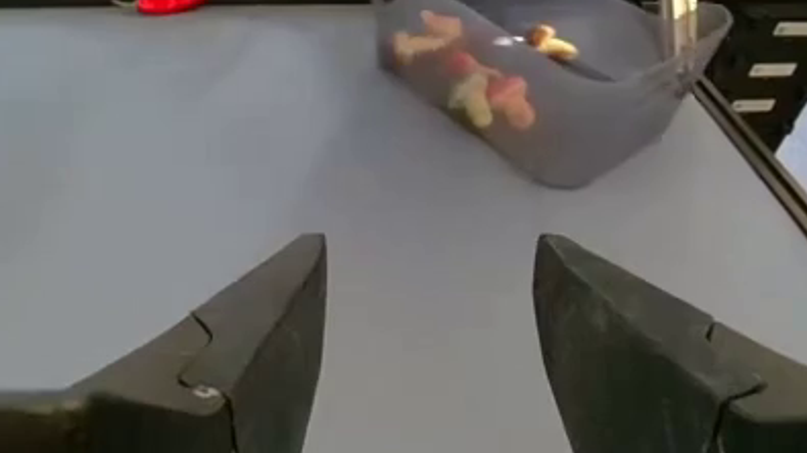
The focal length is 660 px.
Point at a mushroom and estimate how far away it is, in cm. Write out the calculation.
Location: (505, 90)
Edge pixels: (502, 77), (518, 130)
Size in the image = √((518 − 502)² + (130 − 77)²) = 55 px
Physical size ≈ 3.2 cm
Distance = focal length × physical size ÷ size in the image = 660 × 3.2 ÷ 55 = 38.4 cm
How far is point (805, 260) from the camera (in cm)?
34.8
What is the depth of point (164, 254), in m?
0.32
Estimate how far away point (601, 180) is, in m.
0.39
